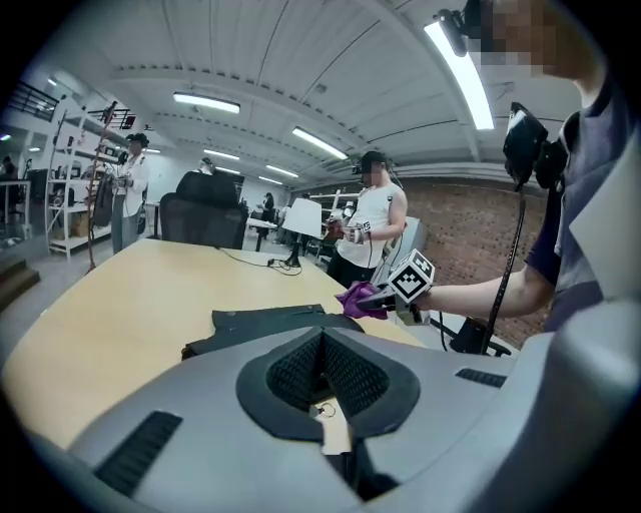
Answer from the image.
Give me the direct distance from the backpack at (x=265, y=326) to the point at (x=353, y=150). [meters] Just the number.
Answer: 3.53
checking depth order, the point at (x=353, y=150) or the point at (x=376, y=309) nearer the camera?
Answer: point at (x=376, y=309)
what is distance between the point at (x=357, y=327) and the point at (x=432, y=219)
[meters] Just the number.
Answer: 2.77
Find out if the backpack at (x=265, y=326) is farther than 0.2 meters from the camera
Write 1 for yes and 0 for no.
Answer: 1
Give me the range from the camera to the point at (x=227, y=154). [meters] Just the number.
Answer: 3.93
